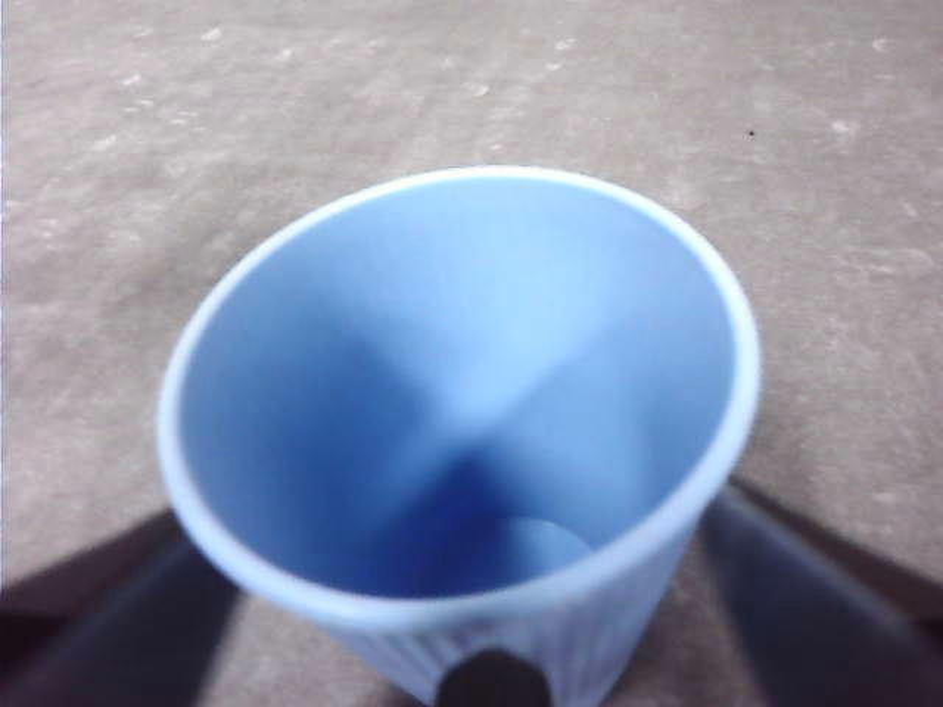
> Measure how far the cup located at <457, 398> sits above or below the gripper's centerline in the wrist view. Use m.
Around 0.010 m up, I think.
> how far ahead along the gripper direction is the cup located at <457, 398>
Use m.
About 0.017 m, forward only.
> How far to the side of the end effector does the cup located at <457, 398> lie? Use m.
It comes to 0.005 m to the left.
